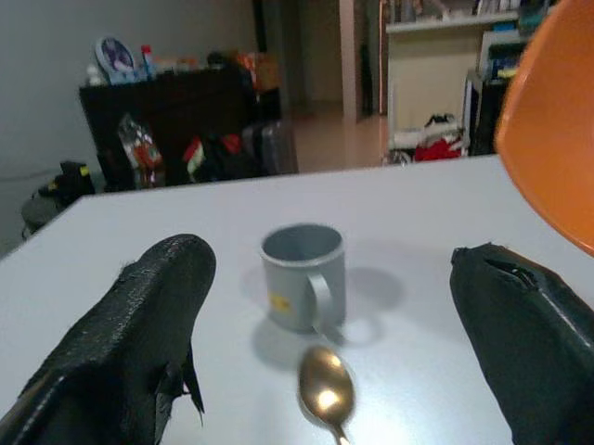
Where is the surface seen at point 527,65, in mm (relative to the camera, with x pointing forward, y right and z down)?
(198, 120, -85)

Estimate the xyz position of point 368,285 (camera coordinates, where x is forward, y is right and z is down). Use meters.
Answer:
(0.406, 0.074, 0.064)

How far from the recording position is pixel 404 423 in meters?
0.260

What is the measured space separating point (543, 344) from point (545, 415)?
0.012 metres

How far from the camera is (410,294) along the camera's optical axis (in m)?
0.388

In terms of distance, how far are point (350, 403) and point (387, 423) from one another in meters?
0.028

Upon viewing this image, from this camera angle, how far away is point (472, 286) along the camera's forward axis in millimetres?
85

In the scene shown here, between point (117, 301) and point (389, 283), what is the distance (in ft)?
1.204

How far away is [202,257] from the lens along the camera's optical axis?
93mm

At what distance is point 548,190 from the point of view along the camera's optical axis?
200 mm

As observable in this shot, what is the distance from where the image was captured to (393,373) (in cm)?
29.9

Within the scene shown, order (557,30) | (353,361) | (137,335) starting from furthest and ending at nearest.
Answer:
(353,361) > (557,30) > (137,335)

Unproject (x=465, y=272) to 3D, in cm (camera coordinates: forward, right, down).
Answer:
(8.8, 3.9, 1.1)

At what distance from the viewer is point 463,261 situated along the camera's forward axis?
90 mm

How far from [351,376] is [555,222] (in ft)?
0.612

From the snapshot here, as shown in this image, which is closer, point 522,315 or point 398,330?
point 522,315

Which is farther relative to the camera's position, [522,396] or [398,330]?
[398,330]

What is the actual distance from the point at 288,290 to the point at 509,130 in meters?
0.200

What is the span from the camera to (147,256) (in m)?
0.081

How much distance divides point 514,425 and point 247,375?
264 mm

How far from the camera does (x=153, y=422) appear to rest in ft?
0.214

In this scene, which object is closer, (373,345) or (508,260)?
(508,260)

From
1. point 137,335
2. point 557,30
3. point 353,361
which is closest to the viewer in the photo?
point 137,335
